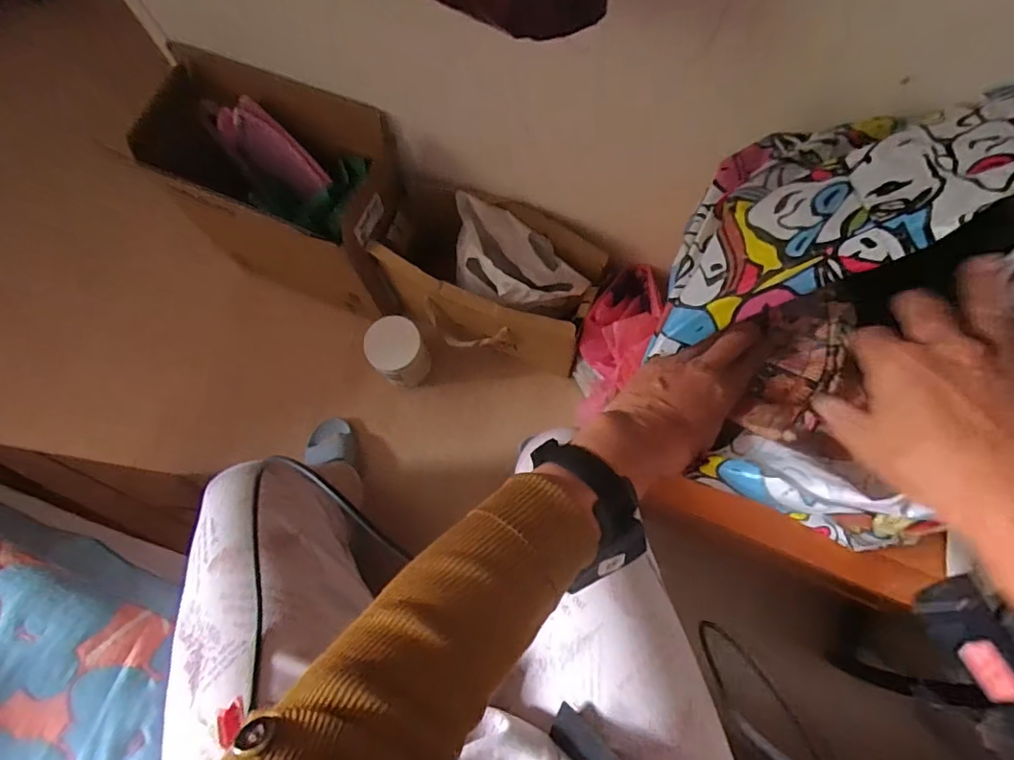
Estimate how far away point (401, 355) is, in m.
0.96
